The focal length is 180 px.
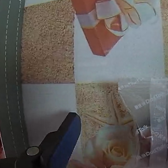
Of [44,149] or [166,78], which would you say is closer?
[44,149]

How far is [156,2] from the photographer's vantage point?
0.345ft

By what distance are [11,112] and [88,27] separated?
0.285 feet

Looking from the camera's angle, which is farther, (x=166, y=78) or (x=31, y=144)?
(x=31, y=144)

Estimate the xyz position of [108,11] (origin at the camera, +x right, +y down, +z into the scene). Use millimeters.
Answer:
(16, -51, 117)

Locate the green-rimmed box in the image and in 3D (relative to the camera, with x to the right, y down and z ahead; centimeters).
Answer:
(10, 58), at (-5.8, -1.8, 12.8)

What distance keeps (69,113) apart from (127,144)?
4.8 centimetres

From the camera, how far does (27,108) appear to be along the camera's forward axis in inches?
5.72

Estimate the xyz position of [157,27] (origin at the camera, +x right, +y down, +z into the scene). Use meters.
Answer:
(0.048, -0.039, 0.107)

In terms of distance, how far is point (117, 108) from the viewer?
0.396ft

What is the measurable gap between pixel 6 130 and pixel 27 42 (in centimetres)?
7.1

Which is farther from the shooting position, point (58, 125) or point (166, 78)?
point (58, 125)

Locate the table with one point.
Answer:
(46, 35)

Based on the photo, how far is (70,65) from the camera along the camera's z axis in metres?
0.129

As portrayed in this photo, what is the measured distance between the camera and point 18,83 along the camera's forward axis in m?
0.141

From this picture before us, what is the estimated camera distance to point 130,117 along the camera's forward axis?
0.388 ft

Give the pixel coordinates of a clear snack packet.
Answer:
[157, 126]

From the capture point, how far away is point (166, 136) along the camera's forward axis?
0.353 feet

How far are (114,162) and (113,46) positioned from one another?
0.286 feet

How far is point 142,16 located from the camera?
4.31 inches
